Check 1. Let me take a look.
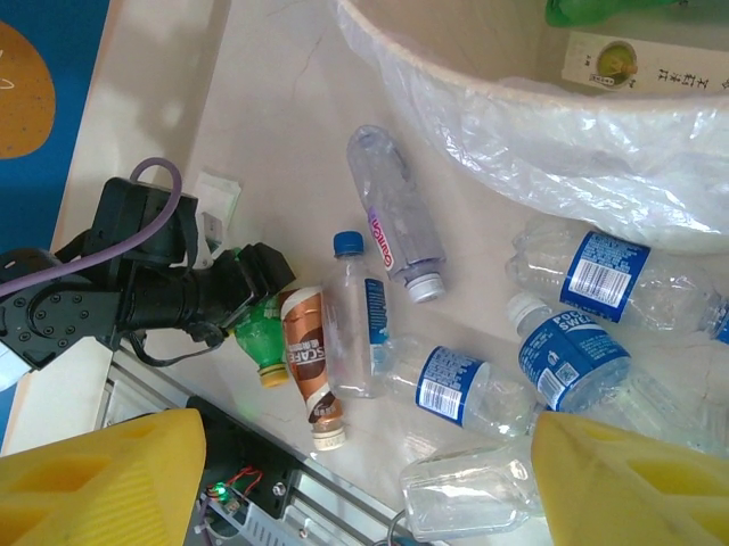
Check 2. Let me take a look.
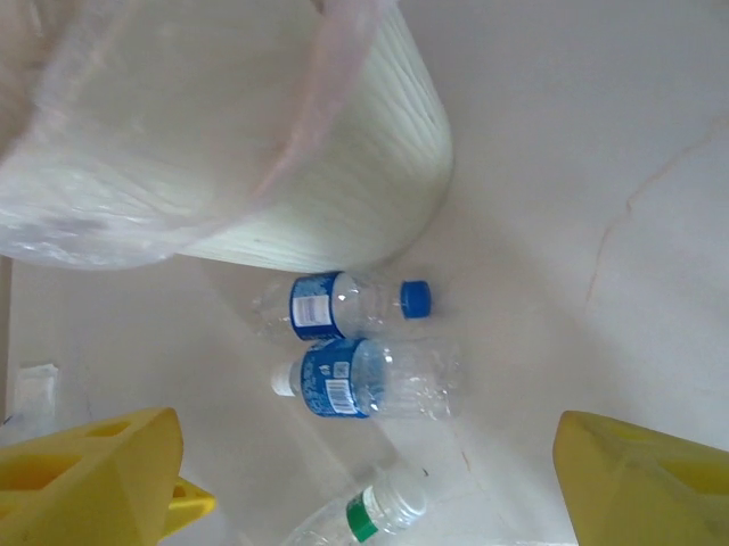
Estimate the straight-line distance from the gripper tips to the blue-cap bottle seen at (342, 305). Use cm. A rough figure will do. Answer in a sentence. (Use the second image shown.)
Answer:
The separation between the fingertips and the blue-cap bottle seen at (342, 305) measures 26 cm.
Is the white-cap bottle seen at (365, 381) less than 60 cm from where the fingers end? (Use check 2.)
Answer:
yep
